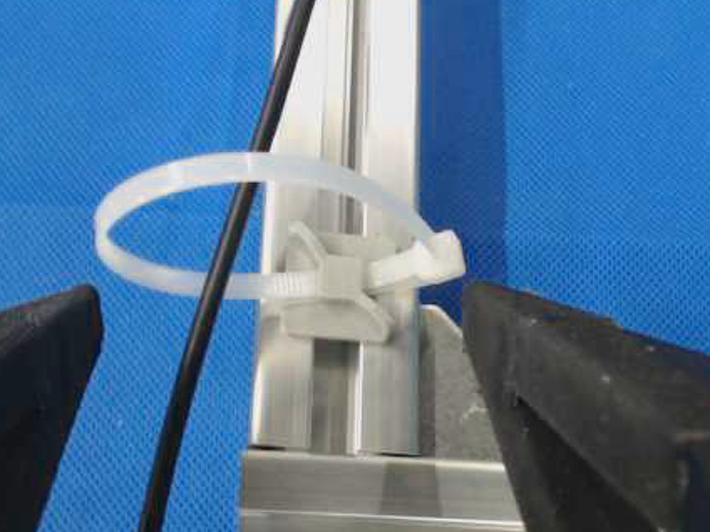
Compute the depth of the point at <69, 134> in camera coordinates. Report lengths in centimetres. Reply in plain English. The depth of the point at <69, 134> is 23.7 cm.
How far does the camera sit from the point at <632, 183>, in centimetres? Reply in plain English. From the lens, the point at <632, 183> is about 24.1 cm away.
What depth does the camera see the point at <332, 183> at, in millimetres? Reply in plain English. The camera sees the point at <332, 183> at a depth of 154 mm.
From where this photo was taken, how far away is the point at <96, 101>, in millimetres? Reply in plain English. The depth of the point at <96, 101> is 241 mm.
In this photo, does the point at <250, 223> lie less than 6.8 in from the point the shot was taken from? No.
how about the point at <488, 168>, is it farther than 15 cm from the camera Yes.
